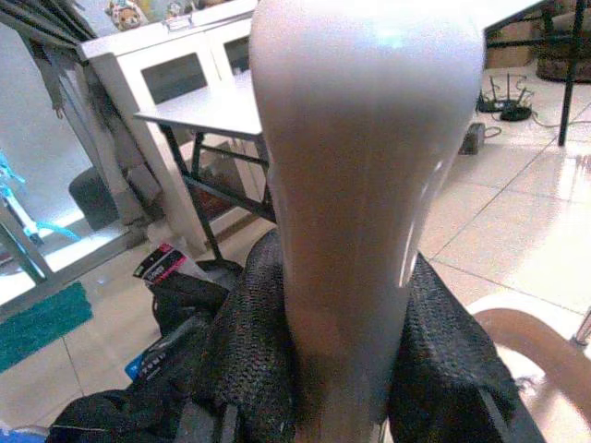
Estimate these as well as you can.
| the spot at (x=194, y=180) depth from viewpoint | 115 cm |
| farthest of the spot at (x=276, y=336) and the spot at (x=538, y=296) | the spot at (x=538, y=296) |
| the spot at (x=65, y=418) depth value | 73 cm |
